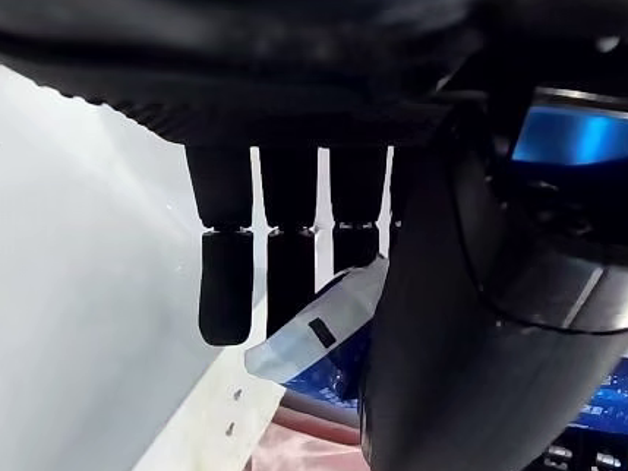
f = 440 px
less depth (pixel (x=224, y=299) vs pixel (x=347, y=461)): Pixel (x=224, y=299).
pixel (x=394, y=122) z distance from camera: 69 millimeters.
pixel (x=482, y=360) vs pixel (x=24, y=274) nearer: Pixel (x=482, y=360).
